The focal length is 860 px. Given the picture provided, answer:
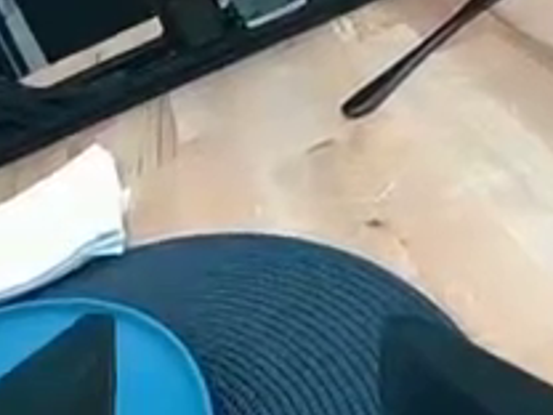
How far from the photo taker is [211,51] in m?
0.674

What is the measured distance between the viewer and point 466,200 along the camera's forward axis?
439 mm

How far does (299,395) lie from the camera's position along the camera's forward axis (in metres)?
0.363

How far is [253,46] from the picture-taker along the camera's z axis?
67.7 centimetres

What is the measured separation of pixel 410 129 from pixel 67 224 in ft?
0.709

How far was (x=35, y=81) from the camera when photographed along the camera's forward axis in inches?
32.37

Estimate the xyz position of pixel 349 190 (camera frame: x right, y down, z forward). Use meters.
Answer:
(0.038, -0.010, 0.480)

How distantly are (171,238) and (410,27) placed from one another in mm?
242

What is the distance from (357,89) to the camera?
57.1 cm

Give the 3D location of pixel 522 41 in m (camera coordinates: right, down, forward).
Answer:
(0.148, -0.102, 0.550)

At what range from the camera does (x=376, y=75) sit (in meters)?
0.576

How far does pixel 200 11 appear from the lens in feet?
2.180

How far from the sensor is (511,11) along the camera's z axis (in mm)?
584

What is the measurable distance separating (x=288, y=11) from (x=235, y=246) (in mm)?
273

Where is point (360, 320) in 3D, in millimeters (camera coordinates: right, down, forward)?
(35, 50, 388)

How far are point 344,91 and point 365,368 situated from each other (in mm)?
254

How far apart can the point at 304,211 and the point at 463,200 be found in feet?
0.280

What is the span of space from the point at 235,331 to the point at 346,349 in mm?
60
